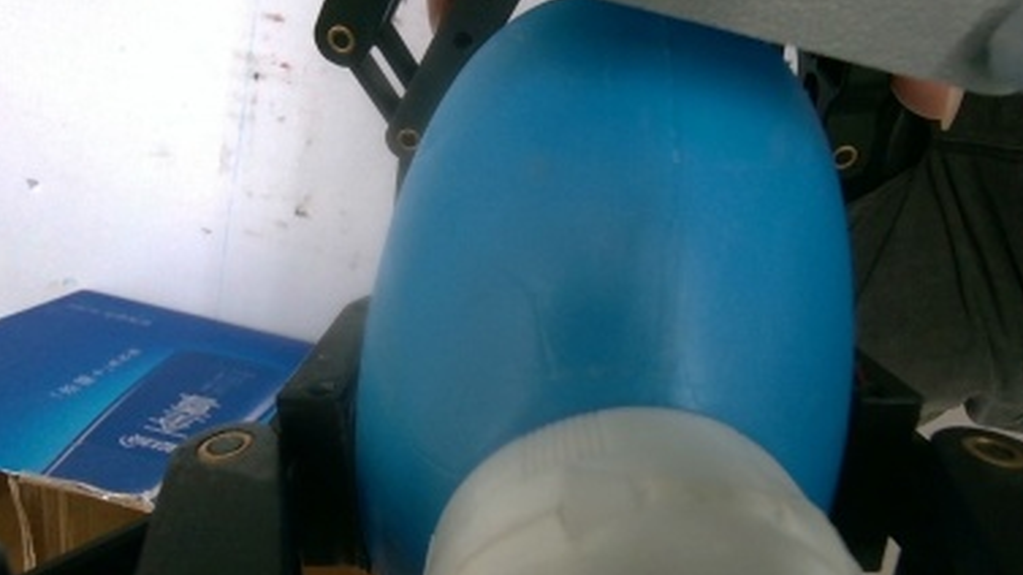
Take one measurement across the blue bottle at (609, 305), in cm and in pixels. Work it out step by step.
Physical size ≈ 5.7 cm
Endpoints: (373, 305), (850, 305)
Apparent size = 850 - 373 = 477 px
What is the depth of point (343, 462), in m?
0.08
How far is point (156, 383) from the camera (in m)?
0.28
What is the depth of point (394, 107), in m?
0.12
